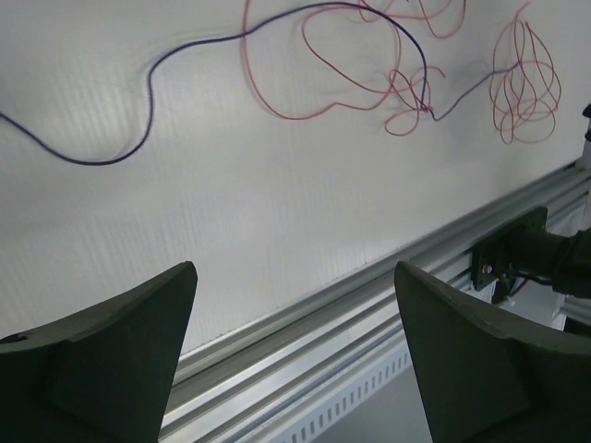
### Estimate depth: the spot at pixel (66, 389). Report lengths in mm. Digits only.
68

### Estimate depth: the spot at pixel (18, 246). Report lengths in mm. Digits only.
184

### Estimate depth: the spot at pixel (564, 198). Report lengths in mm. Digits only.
606

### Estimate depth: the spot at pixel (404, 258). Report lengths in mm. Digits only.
381

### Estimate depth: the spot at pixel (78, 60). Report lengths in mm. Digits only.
179

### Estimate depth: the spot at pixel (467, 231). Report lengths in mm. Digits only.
438

